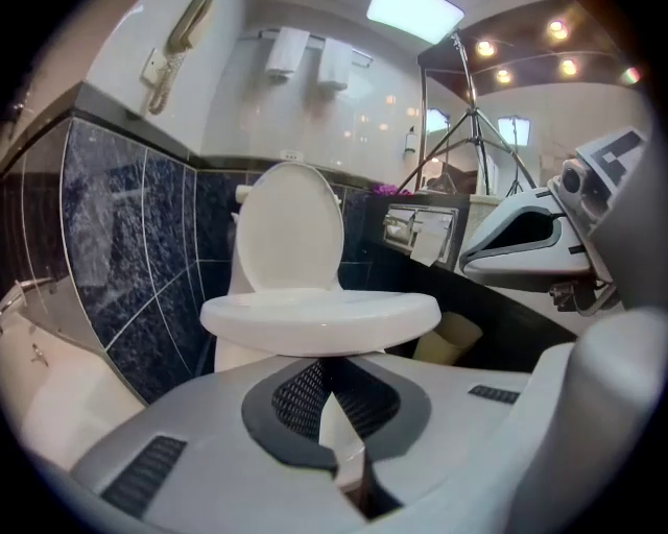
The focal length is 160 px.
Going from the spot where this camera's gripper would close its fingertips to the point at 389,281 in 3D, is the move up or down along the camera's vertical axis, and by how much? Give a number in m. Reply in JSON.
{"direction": "down", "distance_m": 0.053}

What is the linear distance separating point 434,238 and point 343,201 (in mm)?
477

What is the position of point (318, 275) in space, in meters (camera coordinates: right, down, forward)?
(-0.043, 0.035, 0.546)

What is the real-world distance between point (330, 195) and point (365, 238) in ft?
1.22

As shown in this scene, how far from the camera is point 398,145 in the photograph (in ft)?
2.44

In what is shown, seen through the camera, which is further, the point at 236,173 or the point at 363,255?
the point at 363,255

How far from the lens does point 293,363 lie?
0.260ft

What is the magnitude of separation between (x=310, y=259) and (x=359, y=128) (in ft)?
2.37

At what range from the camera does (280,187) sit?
0.47m

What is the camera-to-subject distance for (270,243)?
484mm

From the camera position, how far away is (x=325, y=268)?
0.55m

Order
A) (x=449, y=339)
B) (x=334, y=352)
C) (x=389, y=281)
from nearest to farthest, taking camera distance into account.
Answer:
(x=334, y=352), (x=449, y=339), (x=389, y=281)

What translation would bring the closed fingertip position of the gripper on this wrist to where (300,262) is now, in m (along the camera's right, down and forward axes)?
(-0.112, -0.065, 0.413)

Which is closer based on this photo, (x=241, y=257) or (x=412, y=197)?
(x=241, y=257)

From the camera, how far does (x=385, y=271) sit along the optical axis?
1011mm

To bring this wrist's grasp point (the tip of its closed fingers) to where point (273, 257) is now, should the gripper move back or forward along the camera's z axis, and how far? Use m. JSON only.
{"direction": "forward", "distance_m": 0.382}

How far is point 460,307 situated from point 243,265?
101.5 cm

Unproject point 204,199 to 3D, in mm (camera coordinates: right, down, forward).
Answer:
(-549, -286, 545)

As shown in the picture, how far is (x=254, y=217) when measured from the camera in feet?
1.49

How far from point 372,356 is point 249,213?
1.649ft

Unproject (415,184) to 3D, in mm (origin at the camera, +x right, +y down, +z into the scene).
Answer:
(537, -518, 864)

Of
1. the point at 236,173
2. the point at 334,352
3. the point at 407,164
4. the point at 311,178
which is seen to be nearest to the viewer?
the point at 334,352

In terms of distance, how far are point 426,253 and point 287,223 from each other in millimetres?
468

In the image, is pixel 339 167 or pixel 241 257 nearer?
pixel 241 257

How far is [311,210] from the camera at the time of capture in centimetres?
52.0

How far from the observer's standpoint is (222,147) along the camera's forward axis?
49.7cm

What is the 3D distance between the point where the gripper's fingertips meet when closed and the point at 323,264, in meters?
0.44
